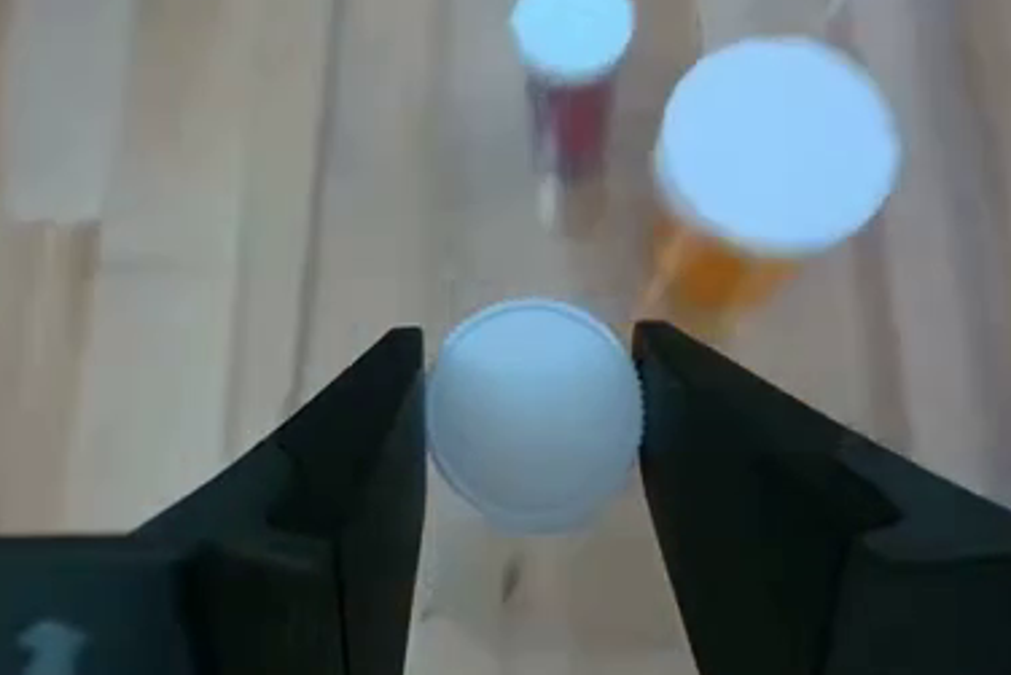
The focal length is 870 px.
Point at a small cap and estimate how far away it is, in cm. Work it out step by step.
Pixel: (574, 17)
Edges: (512, 26), (633, 26)
Span in the image = 633 - 512 = 121 px
Actual span ≈ 2.6 cm
Depth = focal length × actual span / span in the image = 870 × 2.6 / 121 = 18.7 cm
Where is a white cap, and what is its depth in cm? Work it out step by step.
Pixel: (531, 383)
Edges: (533, 299), (533, 531)
Span in the image = 531 - 299 = 232 px
Actual span ≈ 2.6 cm
Depth = focal length × actual span / span in the image = 870 × 2.6 / 232 = 9.8 cm
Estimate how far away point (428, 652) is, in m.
0.209
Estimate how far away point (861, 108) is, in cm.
16.4
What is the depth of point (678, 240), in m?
0.191
